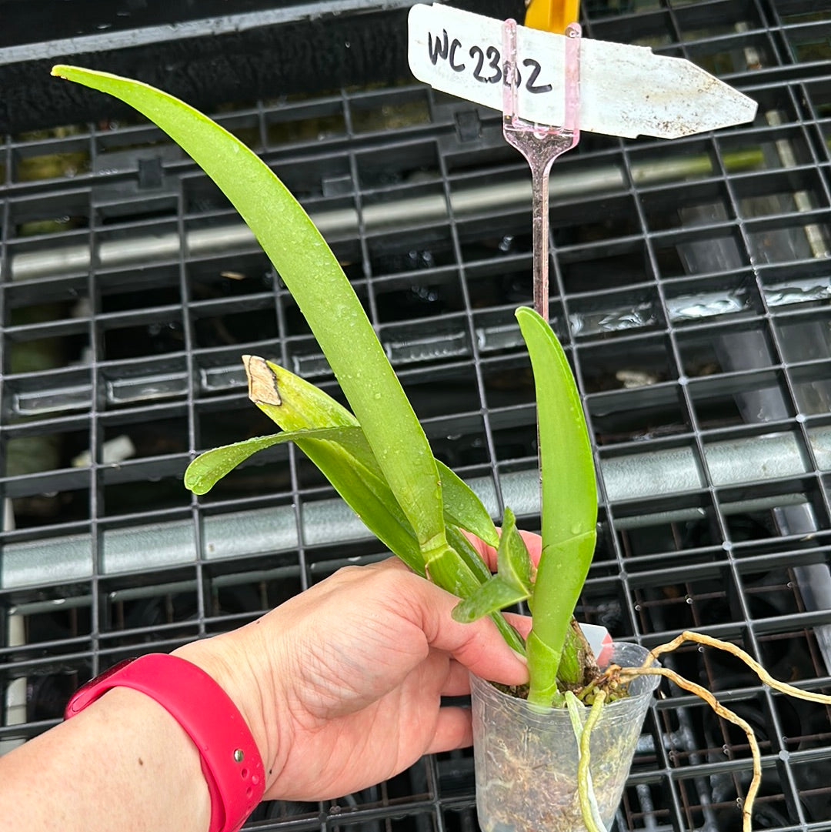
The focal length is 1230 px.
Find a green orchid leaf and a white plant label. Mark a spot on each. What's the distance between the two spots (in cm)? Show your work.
Green orchid leaf: at (308, 295), depth ≈ 42.6 cm
White plant label: at (603, 78), depth ≈ 46.5 cm
Difference across the image ≈ 13.8 cm
Depth difference = 46.5 − 42.6 = 3.9 cm
Distance = √(difference across the image² + depth difference²) = √(13.8² + 3.9²) = 14.3 cm
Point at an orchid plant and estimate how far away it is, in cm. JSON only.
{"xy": [392, 425], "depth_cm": 44.3}
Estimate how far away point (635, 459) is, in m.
0.567
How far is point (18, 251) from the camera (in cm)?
62.0
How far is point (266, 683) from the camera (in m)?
0.502
